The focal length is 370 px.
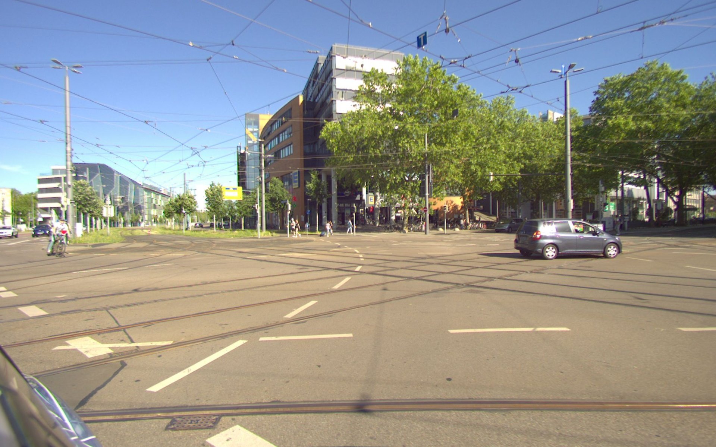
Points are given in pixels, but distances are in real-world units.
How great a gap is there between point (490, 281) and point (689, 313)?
3950mm

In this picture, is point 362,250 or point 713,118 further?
point 713,118

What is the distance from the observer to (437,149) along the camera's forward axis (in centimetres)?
4055

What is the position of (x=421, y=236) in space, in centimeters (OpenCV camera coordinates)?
(776, 159, 4210)

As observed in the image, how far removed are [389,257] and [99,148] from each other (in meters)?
18.5

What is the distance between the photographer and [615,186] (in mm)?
39299

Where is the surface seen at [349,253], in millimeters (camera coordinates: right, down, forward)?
(-140, 1516, 18490)

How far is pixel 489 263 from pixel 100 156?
33040 mm

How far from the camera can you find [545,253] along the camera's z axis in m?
13.6

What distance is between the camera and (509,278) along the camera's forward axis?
9.99 meters

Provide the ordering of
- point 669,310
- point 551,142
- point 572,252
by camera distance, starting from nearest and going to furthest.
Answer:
point 669,310
point 572,252
point 551,142

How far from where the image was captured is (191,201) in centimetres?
5556

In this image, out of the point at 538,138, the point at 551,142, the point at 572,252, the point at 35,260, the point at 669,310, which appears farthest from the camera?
the point at 551,142

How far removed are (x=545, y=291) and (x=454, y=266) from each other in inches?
188

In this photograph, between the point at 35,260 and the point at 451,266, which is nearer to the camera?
the point at 451,266

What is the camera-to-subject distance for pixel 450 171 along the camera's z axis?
138 feet

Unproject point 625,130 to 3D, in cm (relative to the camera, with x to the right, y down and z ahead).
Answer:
(2774, -905, 3778)

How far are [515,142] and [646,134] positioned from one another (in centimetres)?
1624

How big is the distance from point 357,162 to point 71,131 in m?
26.5

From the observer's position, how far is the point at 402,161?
42.7m

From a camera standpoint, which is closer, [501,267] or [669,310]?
[669,310]

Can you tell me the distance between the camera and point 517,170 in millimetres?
50655

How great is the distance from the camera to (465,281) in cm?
960
